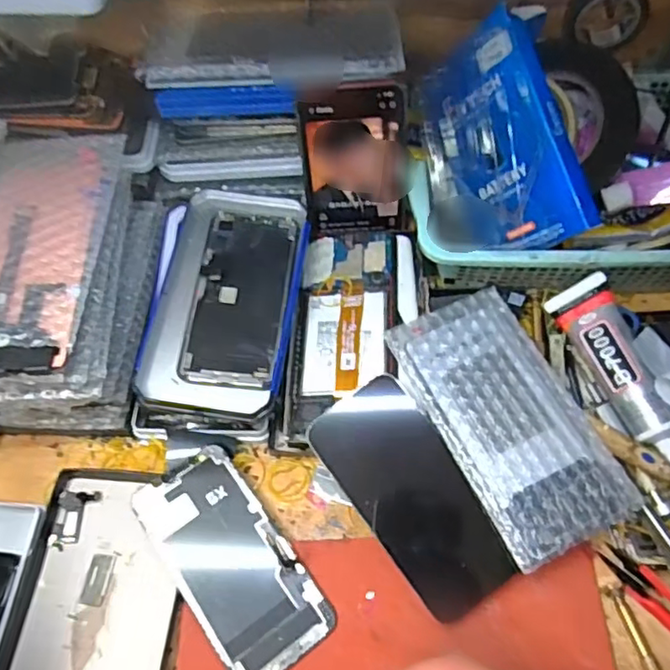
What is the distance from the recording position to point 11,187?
40.5cm

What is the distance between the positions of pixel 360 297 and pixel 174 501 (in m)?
0.19

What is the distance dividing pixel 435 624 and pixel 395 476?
8.9 cm

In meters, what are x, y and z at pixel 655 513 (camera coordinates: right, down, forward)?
(0.198, 0.110, 0.383)

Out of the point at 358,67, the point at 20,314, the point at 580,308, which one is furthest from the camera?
the point at 580,308

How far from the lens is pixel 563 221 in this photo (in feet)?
1.29

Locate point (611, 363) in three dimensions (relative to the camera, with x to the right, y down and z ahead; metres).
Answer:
(0.186, 0.019, 0.416)

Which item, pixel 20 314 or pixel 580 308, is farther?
pixel 580 308

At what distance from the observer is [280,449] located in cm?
43.7

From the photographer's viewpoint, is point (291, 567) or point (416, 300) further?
point (416, 300)

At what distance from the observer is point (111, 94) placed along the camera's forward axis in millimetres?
449

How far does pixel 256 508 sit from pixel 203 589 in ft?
0.19

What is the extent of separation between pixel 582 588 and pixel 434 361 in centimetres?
16.6

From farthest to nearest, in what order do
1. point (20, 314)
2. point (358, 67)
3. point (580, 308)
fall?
point (580, 308)
point (358, 67)
point (20, 314)

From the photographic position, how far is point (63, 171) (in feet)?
1.34

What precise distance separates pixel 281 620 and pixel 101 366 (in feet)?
0.62

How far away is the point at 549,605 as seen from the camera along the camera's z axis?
0.38 meters

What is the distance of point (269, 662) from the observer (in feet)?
1.19

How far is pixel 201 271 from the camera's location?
45.0 cm

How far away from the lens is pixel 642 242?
441 millimetres

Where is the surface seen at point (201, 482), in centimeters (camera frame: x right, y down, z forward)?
(-8.9, 9.8, 41.3)

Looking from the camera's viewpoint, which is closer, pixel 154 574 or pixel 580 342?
pixel 154 574

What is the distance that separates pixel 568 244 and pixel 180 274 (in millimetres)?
282
